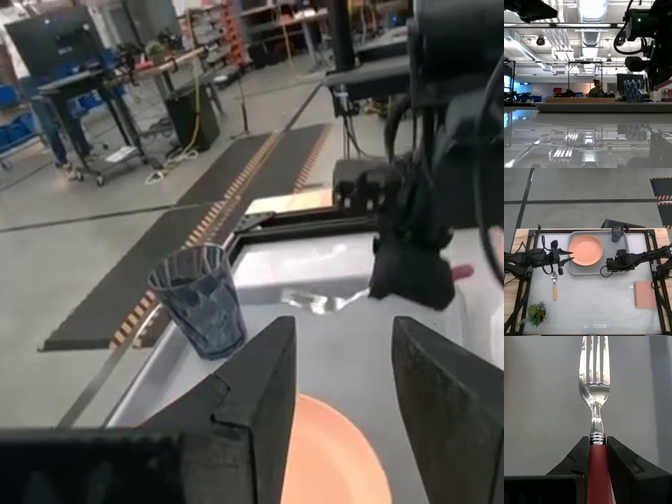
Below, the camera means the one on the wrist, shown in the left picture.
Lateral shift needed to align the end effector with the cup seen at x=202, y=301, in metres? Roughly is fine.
Left by 0.12 metres.
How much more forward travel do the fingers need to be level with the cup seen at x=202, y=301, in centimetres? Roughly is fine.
Around 34 centimetres.
